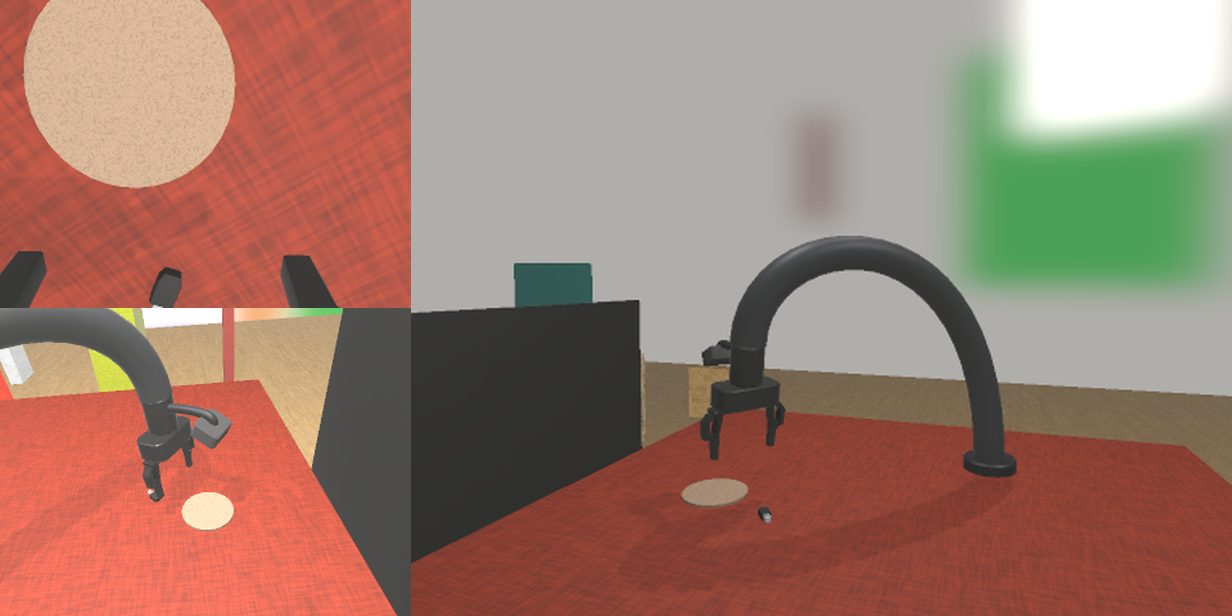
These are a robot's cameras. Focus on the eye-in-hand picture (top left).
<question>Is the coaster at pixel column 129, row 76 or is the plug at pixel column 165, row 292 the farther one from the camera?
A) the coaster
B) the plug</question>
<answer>B</answer>
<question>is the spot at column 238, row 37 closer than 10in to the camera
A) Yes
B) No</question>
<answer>A</answer>
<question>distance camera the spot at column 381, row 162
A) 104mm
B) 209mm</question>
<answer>B</answer>
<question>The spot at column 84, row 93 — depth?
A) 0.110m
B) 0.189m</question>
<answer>B</answer>
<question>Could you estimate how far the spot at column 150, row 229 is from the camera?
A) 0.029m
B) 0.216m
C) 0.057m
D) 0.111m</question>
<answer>B</answer>
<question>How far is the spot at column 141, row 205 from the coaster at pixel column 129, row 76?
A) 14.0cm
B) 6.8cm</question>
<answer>B</answer>
